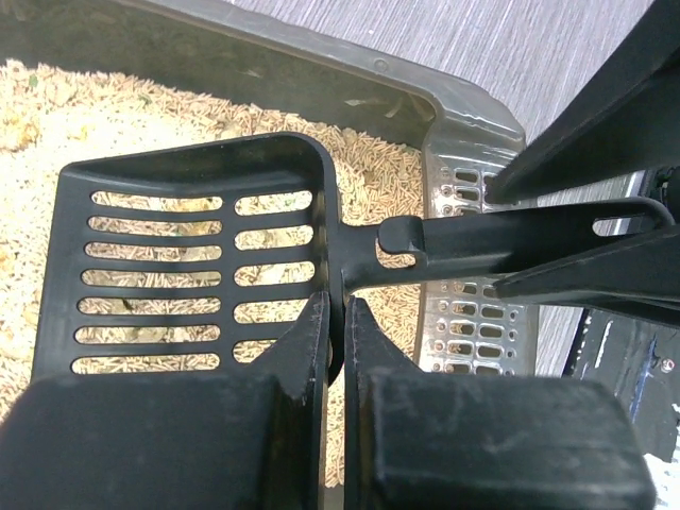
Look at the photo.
I wonder if the point at (497,32) is further away from the camera than the point at (384,278).
yes
I'd like to know the distance between the point at (188,235) and the point at (384,278). Roughly is fine.
9 centimetres
Distance of the point at (188,235) from the lens? Roughly is fine.
18 centimetres
What depth does the camera see the point at (613,38) at? Roughly is fine.
35 centimetres
Who's closer to the camera, the point at (676,236) or the point at (197,428)?
the point at (197,428)
